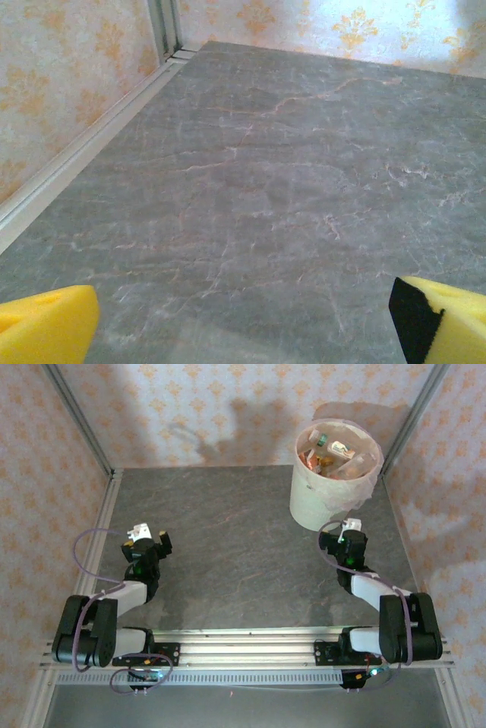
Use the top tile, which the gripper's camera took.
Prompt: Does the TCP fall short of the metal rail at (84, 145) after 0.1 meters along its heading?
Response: yes

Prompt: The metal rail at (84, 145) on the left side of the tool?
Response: yes

